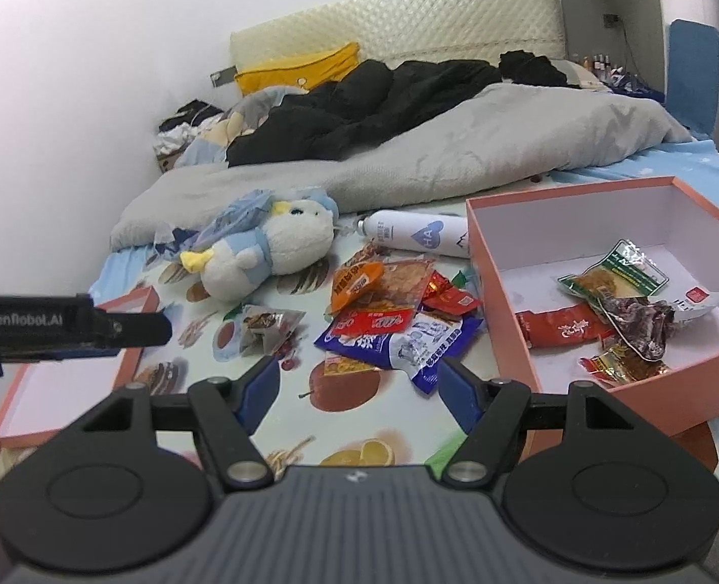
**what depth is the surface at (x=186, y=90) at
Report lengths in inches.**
About 73.6 in

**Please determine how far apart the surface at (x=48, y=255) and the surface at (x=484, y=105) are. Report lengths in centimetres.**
About 150.6 cm

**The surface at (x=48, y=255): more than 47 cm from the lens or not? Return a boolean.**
True

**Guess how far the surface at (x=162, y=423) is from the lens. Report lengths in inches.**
About 3.2 in

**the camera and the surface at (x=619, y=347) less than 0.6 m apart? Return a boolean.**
True

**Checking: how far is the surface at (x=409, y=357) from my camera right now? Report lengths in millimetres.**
About 402 mm

